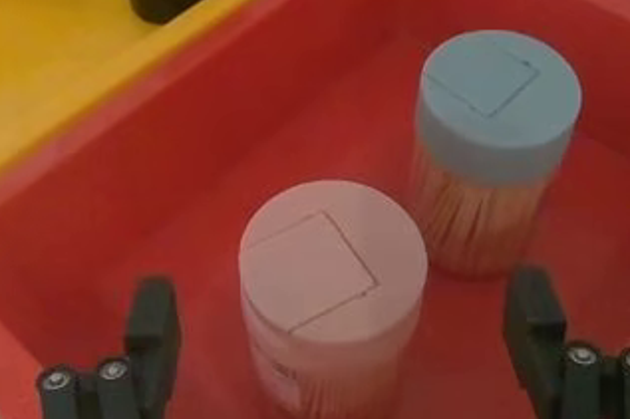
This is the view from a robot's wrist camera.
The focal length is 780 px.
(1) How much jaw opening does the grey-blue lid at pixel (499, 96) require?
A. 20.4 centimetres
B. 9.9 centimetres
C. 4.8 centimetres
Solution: C.
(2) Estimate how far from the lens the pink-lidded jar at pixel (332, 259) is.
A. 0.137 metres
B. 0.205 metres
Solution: B.
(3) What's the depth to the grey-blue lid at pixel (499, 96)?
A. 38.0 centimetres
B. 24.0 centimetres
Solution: B.
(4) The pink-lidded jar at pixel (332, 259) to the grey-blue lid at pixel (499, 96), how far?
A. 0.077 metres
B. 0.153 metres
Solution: A.
